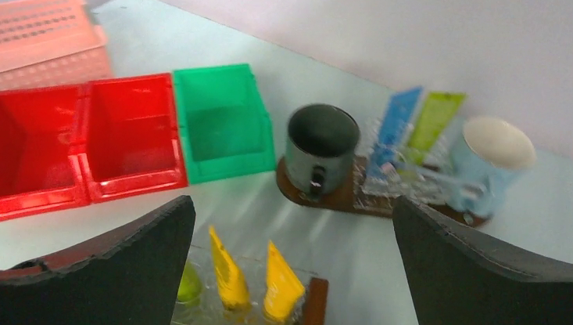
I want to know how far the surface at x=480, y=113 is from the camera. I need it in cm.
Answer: about 60.3 cm
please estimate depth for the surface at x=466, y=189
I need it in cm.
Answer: about 38.7 cm
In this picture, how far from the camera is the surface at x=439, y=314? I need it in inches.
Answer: about 4.0 in
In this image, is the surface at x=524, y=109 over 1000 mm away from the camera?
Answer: no
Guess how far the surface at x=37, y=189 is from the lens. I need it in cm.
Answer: about 45.7 cm
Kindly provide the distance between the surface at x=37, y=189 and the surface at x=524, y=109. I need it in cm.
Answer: about 76.3 cm
